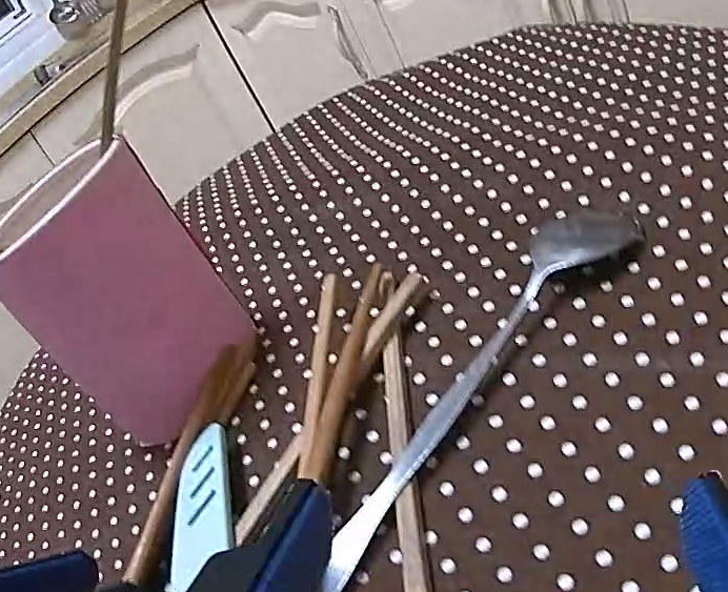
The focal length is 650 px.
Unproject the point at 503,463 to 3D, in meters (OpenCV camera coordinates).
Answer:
(0.040, 0.050, 0.185)

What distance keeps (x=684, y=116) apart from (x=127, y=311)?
25.5cm

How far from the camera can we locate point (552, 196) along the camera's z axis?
0.267 meters

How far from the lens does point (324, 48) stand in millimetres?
1083

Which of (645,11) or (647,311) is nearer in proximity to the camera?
(647,311)

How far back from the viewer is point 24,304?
0.749 feet

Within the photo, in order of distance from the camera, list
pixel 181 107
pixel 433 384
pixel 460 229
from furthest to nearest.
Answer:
1. pixel 181 107
2. pixel 460 229
3. pixel 433 384

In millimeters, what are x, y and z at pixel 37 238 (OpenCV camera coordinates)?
(-119, -21, 212)

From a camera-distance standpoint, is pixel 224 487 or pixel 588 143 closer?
pixel 224 487

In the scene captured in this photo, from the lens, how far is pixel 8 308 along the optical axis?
235 millimetres

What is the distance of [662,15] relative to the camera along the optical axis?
619 millimetres

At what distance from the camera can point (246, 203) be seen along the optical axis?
1.336 feet

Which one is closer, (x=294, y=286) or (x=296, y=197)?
(x=294, y=286)

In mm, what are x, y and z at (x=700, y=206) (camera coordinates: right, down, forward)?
(125, -35, 220)

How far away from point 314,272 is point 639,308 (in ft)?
0.524

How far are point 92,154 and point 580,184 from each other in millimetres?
217

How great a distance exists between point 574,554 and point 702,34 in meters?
0.311

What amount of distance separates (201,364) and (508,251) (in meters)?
0.134

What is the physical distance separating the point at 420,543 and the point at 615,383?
7.6cm

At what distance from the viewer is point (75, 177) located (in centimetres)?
27.7

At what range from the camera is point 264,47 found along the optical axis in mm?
1201

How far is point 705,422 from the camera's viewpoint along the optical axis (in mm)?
160

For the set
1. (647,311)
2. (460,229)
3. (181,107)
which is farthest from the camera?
(181,107)
